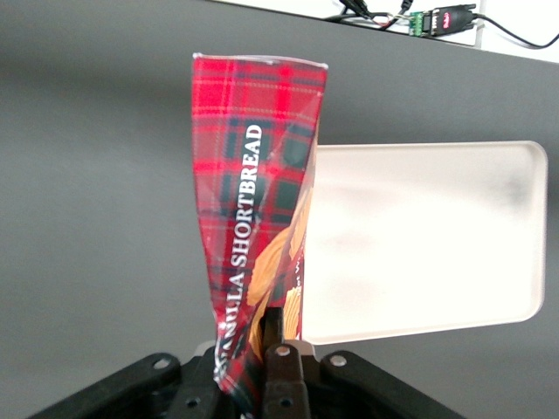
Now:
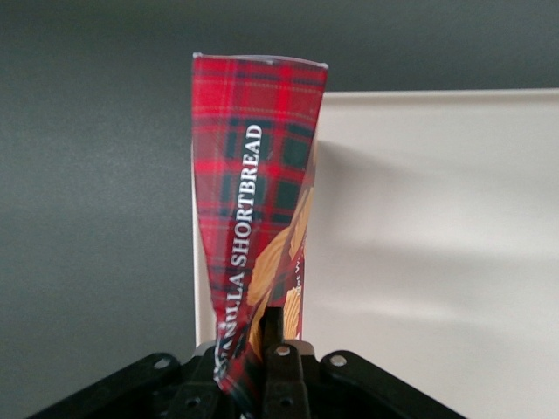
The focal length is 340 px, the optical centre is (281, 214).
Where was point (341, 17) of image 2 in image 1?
[353, 105]
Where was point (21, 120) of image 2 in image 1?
[184, 158]
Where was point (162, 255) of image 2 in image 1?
hidden
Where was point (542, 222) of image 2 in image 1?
[446, 205]
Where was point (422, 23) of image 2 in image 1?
[392, 108]
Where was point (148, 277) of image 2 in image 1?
hidden
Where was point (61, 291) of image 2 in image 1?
hidden
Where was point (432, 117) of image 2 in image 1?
[397, 155]
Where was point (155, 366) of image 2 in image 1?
on the gripper
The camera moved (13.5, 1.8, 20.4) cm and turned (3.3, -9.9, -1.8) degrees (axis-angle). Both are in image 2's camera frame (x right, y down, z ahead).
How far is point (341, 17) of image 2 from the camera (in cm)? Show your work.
Same point in image 1: (353, 105)
Lens distortion: small
Without the rotation = (353, 105) rotated by (-3.3, 9.9, 1.8) degrees = (419, 124)
Parallax in y = 124 - 17 = 107 px
Pixels from centre = 124 - 214 = -90 px
Depth = (focal length · move down - pixels from centre · move ahead) / parallax = (340 · 1.8 - (-90) · 20.4) / 107 = (612 - (-1836)) / 107 = 2448 / 107 = 22.9 cm
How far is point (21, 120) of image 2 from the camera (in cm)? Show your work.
Same point in image 1: (184, 158)
Lens distortion: small
Without the rotation = (184, 158) rotated by (-3.3, 9.9, 1.8) degrees = (247, 177)
Parallax in x = 247 - 21 = 226 px
Pixels from centre = 247 - 281 = -34 px
Depth = (focal length · move right - pixels from centre · move ahead) / parallax = (340 · 13.5 - (-34) · 20.4) / 226 = (4590 - (-693.6)) / 226 = 5283.6 / 226 = 23.4 cm
